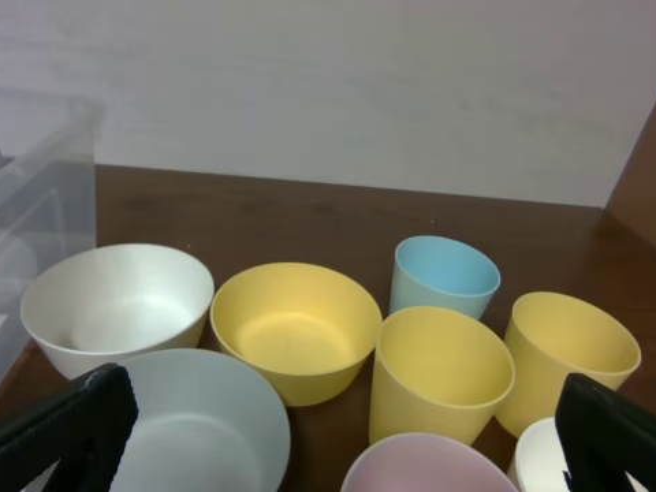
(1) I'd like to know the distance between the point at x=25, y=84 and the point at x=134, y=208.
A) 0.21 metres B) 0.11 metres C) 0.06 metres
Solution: A
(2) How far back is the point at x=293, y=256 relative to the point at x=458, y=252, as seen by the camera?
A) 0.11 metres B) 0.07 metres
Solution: A
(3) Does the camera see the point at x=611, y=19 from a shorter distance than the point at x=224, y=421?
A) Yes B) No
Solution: B
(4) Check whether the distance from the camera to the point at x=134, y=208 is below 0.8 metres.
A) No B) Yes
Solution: B
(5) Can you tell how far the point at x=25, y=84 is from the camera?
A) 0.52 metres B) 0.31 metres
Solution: A
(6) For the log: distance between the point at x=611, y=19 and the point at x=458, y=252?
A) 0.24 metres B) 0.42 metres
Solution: B
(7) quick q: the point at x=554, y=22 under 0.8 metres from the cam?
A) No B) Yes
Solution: B
